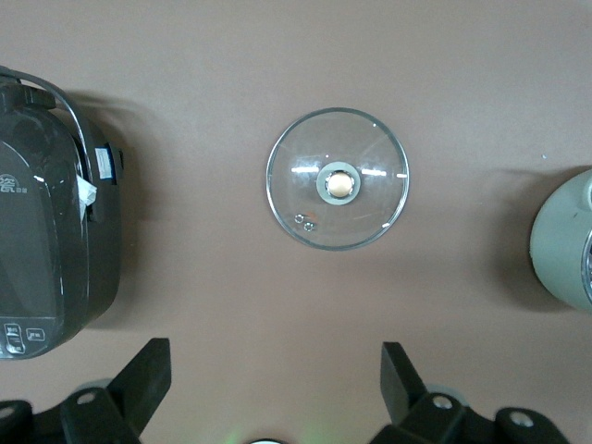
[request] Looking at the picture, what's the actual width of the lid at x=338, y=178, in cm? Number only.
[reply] 24.2
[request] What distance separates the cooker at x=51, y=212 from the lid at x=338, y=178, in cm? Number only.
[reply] 38.8
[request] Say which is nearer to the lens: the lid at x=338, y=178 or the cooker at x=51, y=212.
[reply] cooker
